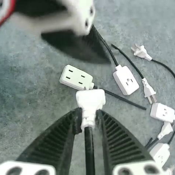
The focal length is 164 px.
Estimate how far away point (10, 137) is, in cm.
23.8
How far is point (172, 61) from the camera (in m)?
0.384
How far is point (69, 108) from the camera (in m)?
0.276
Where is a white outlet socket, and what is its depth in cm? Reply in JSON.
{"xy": [75, 77], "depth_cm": 26.4}
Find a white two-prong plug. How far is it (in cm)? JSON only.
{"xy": [90, 101], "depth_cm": 13.1}
